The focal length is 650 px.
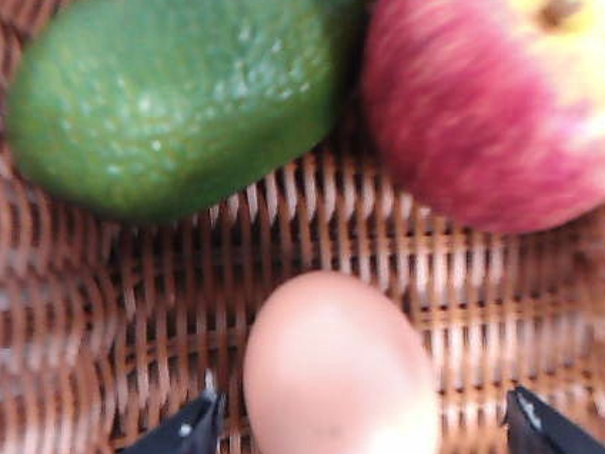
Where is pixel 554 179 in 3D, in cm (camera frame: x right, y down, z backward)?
(4.8, -0.9, -12.0)

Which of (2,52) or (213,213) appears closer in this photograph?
(2,52)

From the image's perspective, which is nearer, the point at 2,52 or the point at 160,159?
the point at 160,159

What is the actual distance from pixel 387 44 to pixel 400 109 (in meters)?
0.012

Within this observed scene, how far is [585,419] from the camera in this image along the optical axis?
17.2cm

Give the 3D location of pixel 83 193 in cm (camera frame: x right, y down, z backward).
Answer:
(-4.4, -0.7, -13.9)

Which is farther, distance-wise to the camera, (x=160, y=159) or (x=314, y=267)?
(x=314, y=267)

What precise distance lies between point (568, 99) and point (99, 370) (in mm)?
129

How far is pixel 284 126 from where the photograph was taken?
14.1 cm

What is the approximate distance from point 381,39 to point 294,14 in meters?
0.019

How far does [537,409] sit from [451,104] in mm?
57

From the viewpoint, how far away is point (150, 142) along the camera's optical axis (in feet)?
0.433

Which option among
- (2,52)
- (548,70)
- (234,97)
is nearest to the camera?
(548,70)

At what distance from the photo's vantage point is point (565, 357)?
176 mm

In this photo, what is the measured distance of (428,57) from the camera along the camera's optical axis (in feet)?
0.391

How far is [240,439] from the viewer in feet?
0.568

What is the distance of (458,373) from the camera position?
0.175 m

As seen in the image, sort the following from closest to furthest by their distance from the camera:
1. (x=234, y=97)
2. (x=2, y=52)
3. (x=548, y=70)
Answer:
(x=548, y=70), (x=234, y=97), (x=2, y=52)

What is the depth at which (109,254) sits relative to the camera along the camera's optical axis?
7.00 inches

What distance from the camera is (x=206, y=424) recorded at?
4.38 inches

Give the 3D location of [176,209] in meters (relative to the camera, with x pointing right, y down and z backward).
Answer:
(-0.027, -0.004, -0.146)

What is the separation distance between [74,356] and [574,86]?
128 millimetres

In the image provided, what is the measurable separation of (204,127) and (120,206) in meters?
0.026
